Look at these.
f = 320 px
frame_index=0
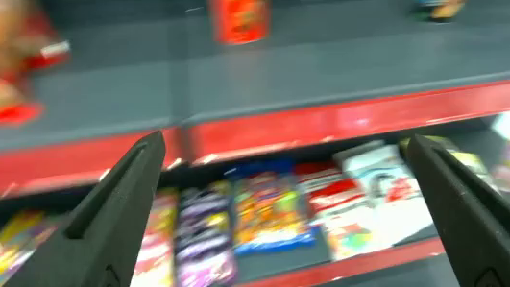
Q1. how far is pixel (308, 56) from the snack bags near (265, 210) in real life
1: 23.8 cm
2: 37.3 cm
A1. 2

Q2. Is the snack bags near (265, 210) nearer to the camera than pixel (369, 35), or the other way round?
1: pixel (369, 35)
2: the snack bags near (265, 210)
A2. 1

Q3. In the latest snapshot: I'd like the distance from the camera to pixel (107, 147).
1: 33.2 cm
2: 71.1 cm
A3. 1

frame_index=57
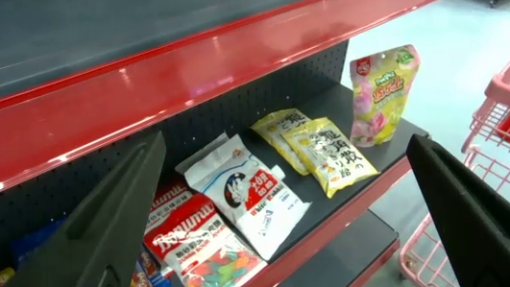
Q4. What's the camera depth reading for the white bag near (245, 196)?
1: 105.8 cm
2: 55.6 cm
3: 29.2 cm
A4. 2

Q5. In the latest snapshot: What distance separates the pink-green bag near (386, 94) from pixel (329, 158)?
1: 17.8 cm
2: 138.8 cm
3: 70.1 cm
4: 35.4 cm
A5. 1

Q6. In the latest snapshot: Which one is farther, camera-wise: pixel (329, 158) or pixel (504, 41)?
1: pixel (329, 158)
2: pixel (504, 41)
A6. 2

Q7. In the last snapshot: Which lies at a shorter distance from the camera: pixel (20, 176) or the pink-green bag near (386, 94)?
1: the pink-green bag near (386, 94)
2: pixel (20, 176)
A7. 2

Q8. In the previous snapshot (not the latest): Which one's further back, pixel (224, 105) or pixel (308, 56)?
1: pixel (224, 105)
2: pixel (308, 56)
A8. 2

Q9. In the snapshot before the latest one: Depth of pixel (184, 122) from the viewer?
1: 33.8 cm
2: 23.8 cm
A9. 1

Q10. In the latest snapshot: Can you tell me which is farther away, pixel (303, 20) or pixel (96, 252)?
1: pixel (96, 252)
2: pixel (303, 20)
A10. 2

